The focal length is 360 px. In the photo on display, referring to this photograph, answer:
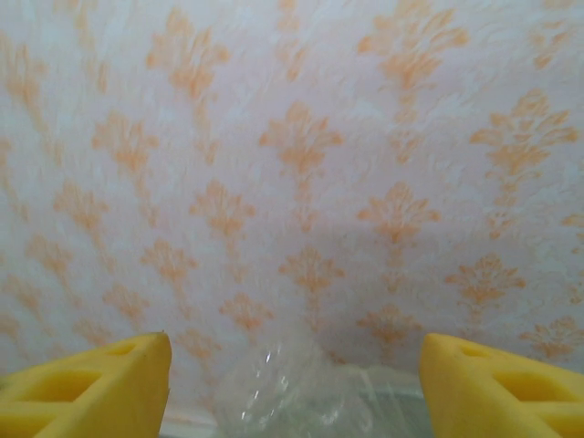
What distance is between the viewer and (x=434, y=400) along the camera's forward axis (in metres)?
0.086

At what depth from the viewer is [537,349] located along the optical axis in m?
0.317

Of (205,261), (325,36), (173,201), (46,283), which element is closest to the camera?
(325,36)

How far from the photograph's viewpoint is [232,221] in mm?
305

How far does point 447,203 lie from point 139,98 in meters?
0.238

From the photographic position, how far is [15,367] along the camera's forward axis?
533 mm

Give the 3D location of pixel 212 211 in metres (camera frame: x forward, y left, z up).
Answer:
(0.304, 0.071, 0.004)

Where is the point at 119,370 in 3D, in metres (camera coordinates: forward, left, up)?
(0.070, 0.035, -0.031)

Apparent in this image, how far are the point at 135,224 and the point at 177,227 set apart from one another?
4.3 centimetres

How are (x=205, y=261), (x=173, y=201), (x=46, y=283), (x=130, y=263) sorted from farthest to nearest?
1. (x=46, y=283)
2. (x=130, y=263)
3. (x=205, y=261)
4. (x=173, y=201)

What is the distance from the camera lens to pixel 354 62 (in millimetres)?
219

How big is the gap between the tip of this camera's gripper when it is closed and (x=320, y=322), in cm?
27.0

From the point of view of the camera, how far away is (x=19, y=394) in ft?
0.205

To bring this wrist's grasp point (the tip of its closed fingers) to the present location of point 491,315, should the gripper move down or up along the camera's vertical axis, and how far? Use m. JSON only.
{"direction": "down", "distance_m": 0.051}

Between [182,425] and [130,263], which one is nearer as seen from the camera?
[130,263]

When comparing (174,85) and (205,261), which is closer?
(174,85)

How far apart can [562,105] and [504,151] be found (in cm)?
3.9

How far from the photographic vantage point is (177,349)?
0.427 m

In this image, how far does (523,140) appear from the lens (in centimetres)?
22.4

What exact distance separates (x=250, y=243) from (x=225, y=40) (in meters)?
0.162

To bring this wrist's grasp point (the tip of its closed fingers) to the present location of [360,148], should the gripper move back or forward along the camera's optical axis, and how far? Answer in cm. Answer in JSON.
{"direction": "forward", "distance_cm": 15.5}

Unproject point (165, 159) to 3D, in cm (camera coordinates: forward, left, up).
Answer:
(28.4, 10.4, 4.5)

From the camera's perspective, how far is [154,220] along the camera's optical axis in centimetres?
32.3

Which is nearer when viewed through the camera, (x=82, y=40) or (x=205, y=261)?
(x=82, y=40)

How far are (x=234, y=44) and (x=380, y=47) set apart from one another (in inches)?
3.60

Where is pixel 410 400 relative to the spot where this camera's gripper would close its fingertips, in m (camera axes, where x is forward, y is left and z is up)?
(0.125, -0.070, -0.078)

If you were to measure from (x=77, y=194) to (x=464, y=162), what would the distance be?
325 mm
